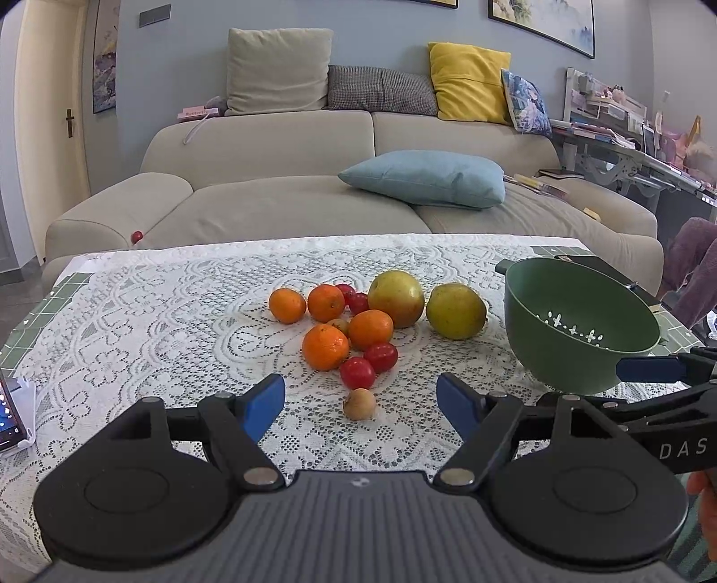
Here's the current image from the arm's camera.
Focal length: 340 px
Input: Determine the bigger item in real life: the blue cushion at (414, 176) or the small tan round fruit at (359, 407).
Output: blue cushion
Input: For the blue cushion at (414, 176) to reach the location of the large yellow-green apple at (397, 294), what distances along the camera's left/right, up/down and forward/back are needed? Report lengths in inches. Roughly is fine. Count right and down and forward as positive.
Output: [-4, 12, -19]
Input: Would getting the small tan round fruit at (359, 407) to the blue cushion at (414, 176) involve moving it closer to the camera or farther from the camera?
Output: farther
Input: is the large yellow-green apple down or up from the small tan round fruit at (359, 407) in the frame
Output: up
